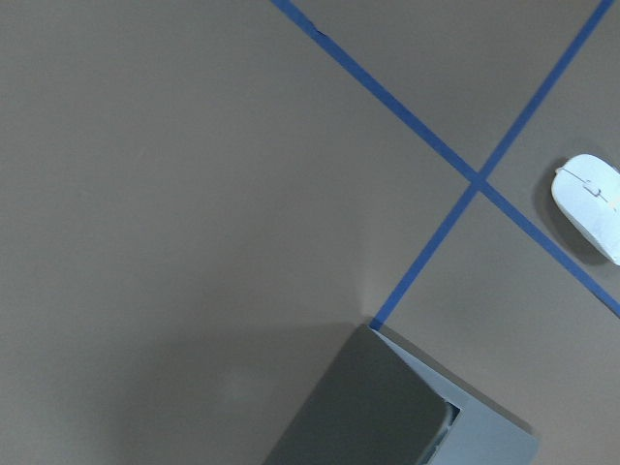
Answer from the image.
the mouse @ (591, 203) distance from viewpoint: 38.3 centimetres
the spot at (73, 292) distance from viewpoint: 31.4 centimetres
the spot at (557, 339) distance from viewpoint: 41.2 centimetres
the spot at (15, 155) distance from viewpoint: 29.9 centimetres
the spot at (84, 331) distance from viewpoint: 31.7 centimetres
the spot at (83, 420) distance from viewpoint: 32.1 centimetres
